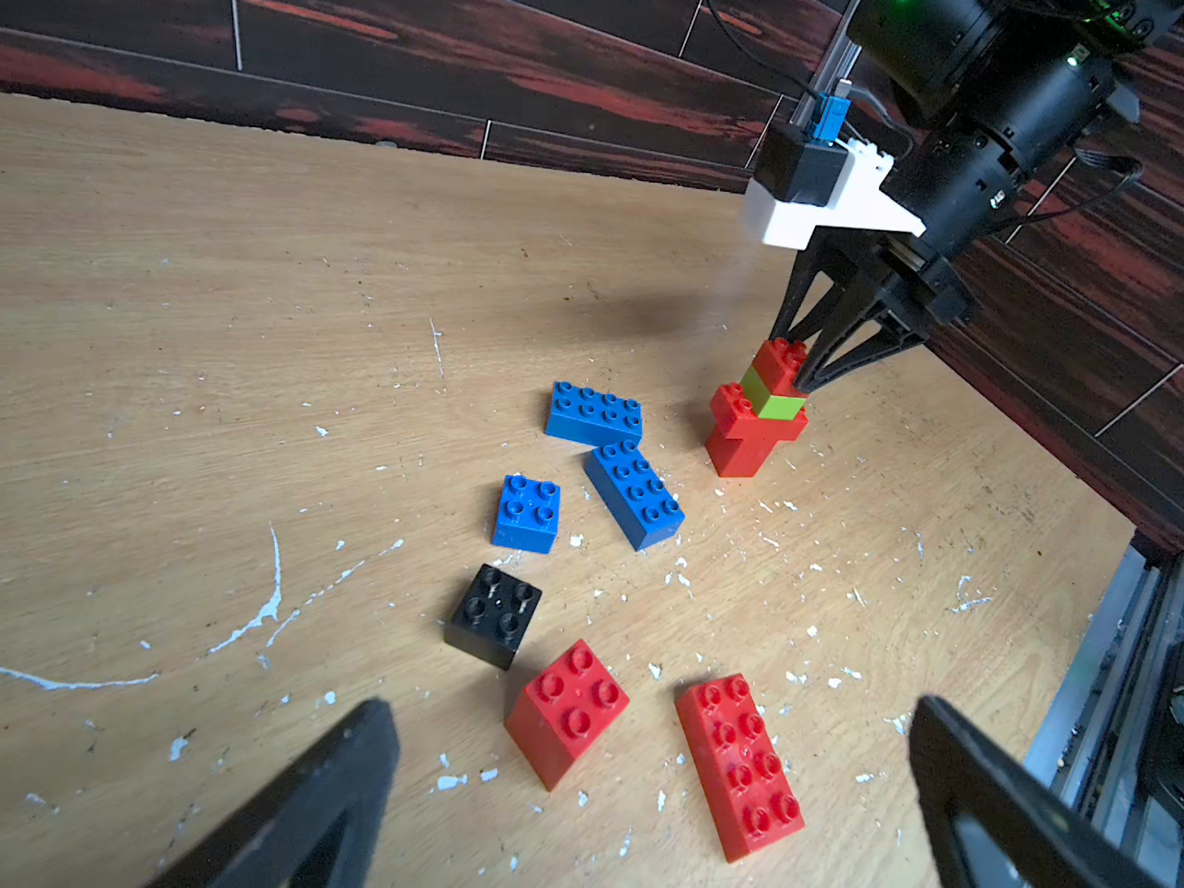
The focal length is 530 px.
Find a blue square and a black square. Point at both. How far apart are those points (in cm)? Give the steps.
Blue square: pixel (525, 530), depth ≈ 27.2 cm
Black square: pixel (489, 621), depth ≈ 23.1 cm
Gap across the image ≈ 3.1 cm
Depth gap = 27.2 - 23.1 = 4.1 cm
Straight-line distance = sqrt(gap across the image^2 + depth gap^2) = sqrt(3.1^2 + 4.1^2) = 5.1 cm
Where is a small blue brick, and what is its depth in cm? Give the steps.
Location: (630, 487)
Edges: (605, 445), (664, 538)
Apparent size = sqrt((664 - 605)^2 + (538 - 445)^2) = 110 px
Physical size ≈ 6.3 cm
Distance = focal length * physical size / apparent size = 530 * 6.3 / 110 = 30.4 cm
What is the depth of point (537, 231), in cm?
52.7
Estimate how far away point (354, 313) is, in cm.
35.4
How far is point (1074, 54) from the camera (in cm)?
24.3
